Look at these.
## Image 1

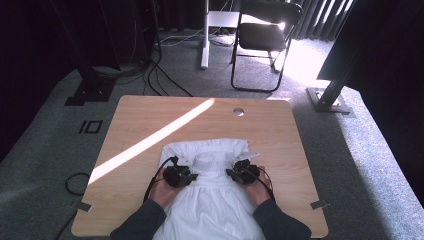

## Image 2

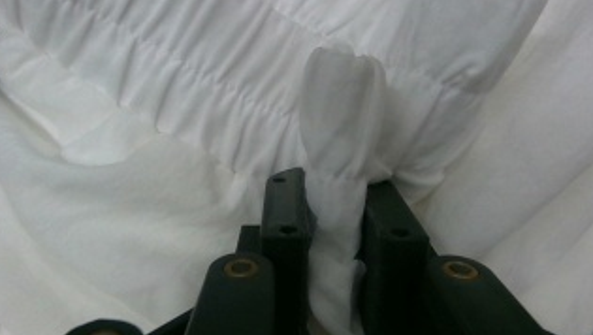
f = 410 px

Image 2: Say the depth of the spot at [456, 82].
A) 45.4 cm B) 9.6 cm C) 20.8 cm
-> B
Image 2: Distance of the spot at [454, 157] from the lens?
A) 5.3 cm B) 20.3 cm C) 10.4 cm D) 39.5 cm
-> C
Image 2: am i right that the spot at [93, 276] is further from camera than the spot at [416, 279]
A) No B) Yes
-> B
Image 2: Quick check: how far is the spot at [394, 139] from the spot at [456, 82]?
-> 1.9 cm
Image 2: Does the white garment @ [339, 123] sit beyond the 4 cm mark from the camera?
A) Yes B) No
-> A
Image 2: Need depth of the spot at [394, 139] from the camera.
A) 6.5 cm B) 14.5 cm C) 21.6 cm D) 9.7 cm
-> D
